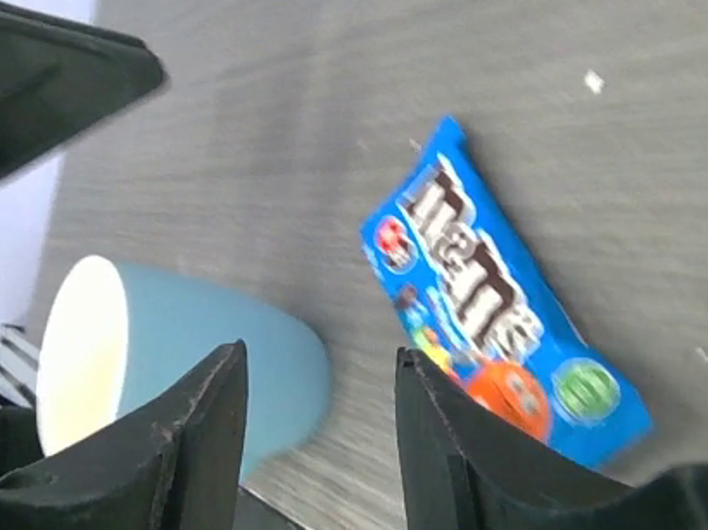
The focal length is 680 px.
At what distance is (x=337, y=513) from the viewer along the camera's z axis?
278mm

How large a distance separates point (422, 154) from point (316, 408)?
116mm

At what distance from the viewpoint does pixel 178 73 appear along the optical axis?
487 mm

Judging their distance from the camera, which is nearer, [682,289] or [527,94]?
[682,289]

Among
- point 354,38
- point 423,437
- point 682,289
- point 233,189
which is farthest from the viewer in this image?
point 233,189

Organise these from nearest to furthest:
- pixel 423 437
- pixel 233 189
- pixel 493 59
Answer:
1. pixel 423 437
2. pixel 493 59
3. pixel 233 189

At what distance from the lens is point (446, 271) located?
236 millimetres

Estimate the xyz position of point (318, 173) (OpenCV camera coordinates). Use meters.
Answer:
(-0.018, -0.045, 0.335)

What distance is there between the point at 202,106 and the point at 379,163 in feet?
0.630

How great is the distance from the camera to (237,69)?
41.9 cm

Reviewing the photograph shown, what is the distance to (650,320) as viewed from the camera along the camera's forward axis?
19.9 centimetres

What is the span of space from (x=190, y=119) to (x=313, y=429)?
252 mm

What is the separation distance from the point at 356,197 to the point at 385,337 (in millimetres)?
69

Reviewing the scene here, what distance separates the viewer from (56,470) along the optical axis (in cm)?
7.7

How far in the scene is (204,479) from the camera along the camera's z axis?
0.331ft

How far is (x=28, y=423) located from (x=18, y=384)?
0.236 meters

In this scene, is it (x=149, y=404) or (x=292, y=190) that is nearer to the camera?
(x=149, y=404)

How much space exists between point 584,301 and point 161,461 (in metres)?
0.166

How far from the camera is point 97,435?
0.300 ft

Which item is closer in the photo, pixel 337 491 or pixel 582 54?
pixel 582 54

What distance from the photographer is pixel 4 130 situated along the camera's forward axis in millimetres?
225

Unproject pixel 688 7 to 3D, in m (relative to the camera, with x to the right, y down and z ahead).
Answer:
(0.101, -0.078, 0.210)

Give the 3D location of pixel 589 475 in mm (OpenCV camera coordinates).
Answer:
(27, 25, 79)
